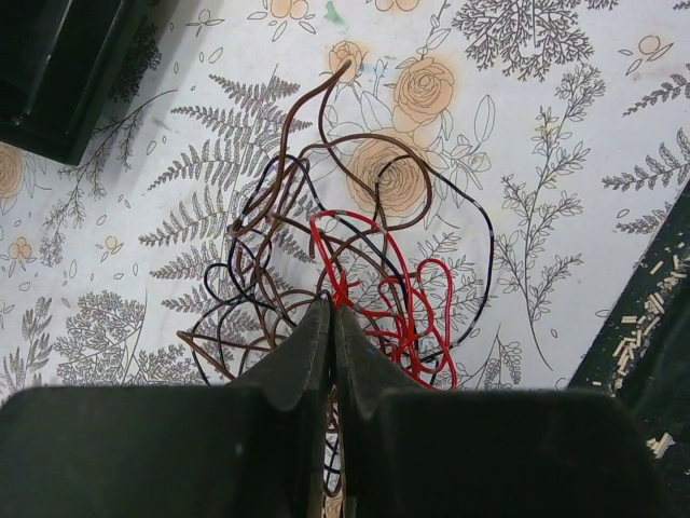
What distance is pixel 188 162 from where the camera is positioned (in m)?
0.222

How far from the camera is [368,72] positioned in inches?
7.73

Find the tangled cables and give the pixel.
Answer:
(356, 270)

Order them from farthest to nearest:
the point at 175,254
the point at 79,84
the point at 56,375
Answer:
1. the point at 56,375
2. the point at 175,254
3. the point at 79,84

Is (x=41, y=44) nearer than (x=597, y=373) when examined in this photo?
No

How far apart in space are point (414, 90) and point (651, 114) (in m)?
0.097

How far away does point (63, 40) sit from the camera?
0.184 metres

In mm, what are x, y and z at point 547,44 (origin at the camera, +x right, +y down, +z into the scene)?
(89, -93, 178)

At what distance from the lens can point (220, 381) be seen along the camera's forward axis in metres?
0.228

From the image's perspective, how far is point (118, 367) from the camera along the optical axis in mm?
244

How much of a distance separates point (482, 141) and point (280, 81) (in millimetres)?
101

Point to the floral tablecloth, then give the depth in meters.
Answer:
(561, 162), 0.180 meters

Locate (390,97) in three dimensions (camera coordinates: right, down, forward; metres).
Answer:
(0.025, -0.076, 0.195)

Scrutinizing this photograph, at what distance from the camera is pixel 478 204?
18.9 centimetres

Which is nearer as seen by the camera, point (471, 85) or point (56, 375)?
point (471, 85)

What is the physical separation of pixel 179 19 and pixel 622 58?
20.8 cm

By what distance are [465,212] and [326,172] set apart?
0.223ft

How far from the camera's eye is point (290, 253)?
0.697 ft

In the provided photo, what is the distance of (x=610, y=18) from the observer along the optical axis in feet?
0.562
